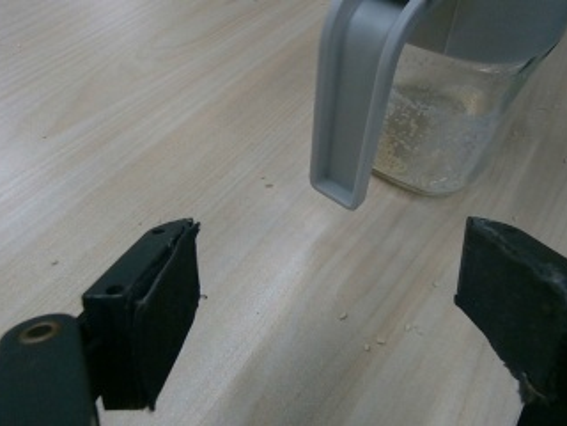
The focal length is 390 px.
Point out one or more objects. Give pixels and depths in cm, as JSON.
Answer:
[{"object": "jar", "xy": [442, 134], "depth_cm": 14.3}]

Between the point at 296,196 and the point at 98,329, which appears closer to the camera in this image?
the point at 98,329

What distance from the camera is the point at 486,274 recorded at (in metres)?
0.083

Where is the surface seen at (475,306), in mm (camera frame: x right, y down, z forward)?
(45, 22, 87)

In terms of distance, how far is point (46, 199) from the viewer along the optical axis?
18.1cm

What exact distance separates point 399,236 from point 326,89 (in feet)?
0.242

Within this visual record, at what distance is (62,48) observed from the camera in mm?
256

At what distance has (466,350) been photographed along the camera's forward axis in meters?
0.131

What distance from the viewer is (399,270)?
0.151 metres

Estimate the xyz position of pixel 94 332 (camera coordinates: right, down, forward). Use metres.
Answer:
(-0.032, 0.021, 0.067)

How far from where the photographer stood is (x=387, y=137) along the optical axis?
0.157 metres

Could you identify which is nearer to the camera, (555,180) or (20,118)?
(555,180)

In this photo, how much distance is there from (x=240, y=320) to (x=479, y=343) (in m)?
0.086

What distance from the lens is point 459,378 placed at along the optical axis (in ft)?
0.414

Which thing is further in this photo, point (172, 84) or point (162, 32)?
point (162, 32)

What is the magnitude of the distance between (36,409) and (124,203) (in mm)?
137

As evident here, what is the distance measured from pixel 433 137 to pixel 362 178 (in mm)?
39

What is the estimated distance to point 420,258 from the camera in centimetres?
15.3
